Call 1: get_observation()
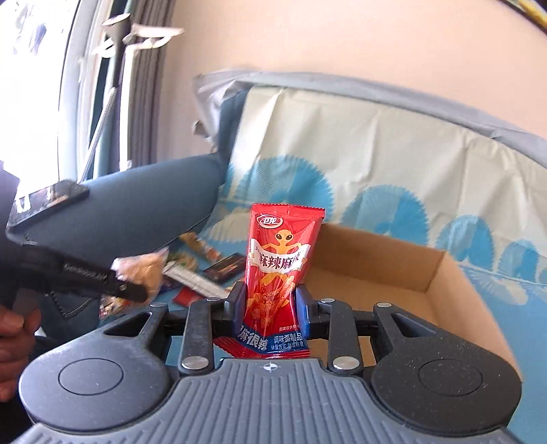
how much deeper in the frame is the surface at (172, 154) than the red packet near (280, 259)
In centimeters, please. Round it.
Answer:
89 centimeters
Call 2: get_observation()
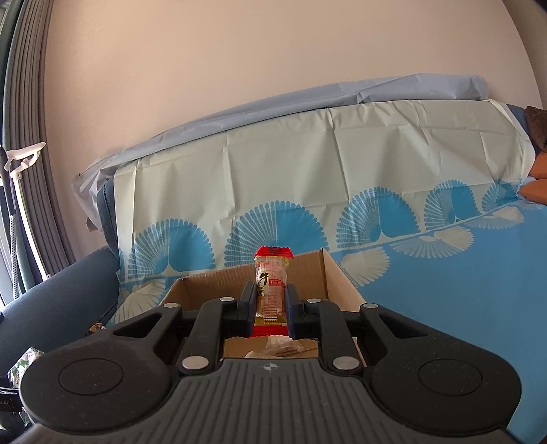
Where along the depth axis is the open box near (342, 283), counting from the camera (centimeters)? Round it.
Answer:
34 centimeters
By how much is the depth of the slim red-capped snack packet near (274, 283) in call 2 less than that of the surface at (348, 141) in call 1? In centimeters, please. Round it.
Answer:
53 centimeters
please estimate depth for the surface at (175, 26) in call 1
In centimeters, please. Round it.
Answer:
82 centimeters
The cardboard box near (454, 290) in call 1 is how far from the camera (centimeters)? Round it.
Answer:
36 centimeters
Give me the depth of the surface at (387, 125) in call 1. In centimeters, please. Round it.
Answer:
65 centimeters
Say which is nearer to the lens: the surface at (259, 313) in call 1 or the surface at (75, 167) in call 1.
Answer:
the surface at (259, 313) in call 1
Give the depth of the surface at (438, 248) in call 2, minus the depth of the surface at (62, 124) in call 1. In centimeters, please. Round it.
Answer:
-18 centimeters
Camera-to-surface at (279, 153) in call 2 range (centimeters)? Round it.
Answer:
71 centimeters
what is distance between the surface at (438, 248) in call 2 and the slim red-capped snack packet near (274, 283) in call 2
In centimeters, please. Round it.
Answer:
62 centimeters
